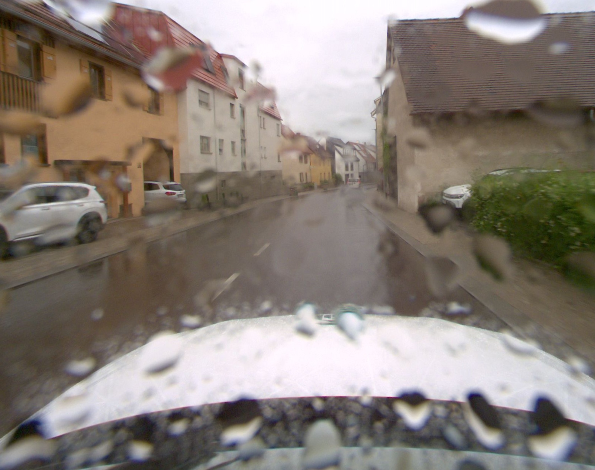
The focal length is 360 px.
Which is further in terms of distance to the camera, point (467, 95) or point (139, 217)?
point (139, 217)

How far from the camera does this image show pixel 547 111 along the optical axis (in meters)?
13.0

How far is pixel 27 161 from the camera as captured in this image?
1242 cm

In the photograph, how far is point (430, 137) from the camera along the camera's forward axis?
13737 mm

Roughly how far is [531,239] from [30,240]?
408 inches

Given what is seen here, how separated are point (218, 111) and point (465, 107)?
1698 centimetres

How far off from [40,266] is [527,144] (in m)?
15.8

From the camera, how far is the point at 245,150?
30.2 metres

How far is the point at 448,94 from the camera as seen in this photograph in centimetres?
1342

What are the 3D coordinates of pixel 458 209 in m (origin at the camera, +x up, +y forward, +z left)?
(0.87, 11.91, -5.55)

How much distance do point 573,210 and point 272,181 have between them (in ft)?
111

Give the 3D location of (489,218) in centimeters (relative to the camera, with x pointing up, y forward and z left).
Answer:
(33, 720, -400)

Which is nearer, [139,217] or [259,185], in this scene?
[139,217]

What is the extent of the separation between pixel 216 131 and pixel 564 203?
22305mm

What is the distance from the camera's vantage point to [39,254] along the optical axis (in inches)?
352

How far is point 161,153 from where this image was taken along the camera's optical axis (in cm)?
2034

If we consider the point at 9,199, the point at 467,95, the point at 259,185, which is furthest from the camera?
the point at 259,185

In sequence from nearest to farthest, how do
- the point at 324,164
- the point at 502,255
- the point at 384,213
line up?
1. the point at 502,255
2. the point at 384,213
3. the point at 324,164

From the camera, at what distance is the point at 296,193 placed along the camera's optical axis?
132ft

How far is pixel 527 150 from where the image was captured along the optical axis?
13.3m

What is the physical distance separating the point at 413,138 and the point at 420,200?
8.22ft

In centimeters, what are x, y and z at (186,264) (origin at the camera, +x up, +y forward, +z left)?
(-151, 2174, 627)

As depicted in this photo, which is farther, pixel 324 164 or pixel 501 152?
pixel 324 164
